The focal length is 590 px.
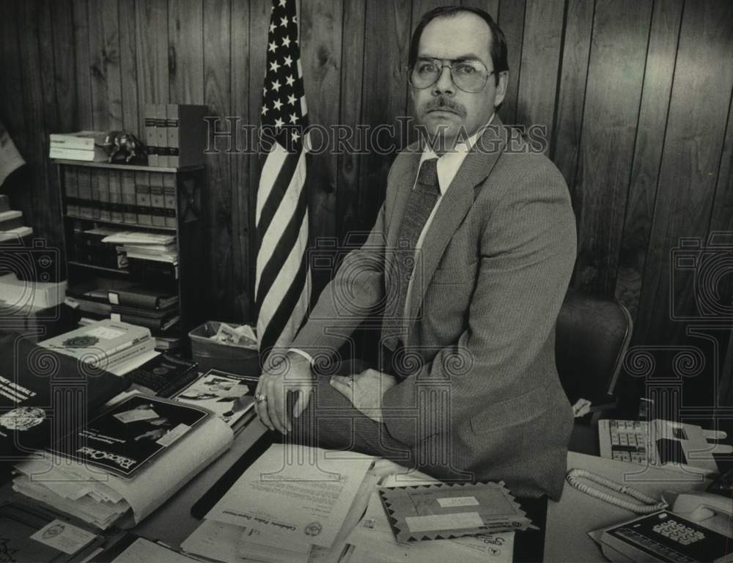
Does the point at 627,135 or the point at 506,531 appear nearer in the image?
the point at 506,531

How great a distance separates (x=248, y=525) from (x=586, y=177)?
232cm

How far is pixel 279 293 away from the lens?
106 inches

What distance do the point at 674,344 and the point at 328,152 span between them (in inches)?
76.8

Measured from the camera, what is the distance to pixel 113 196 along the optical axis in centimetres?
322

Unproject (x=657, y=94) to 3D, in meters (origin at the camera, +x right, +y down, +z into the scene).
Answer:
(1.27, -0.81, 2.55)

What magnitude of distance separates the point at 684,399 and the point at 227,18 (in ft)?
9.85

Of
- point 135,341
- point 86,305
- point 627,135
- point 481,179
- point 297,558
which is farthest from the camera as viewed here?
point 86,305

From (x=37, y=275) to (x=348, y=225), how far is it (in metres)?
1.99

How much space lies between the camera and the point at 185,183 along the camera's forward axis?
316 cm

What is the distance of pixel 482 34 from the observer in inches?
59.6

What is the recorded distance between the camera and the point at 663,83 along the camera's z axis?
2.54 meters

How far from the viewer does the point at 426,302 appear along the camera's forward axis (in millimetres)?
1439

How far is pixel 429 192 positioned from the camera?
1.60 meters

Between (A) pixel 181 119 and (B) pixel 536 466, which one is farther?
(A) pixel 181 119

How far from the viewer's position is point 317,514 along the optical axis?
97cm

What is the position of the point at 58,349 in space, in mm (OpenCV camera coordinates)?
(-812, 179, 1548)

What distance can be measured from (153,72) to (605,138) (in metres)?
2.45

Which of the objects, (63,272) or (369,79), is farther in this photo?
(63,272)

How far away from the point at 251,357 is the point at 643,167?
1.95 meters

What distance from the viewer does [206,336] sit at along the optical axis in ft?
10.3

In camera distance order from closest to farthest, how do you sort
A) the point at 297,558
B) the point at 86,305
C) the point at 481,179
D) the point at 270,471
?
the point at 297,558 → the point at 270,471 → the point at 481,179 → the point at 86,305

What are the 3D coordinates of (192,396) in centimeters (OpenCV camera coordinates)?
(-43, 29, 145)
